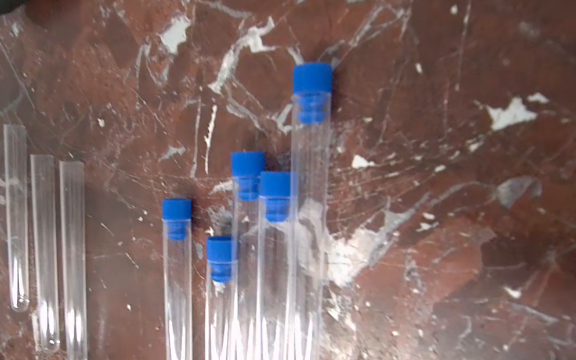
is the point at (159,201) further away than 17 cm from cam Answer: Yes.
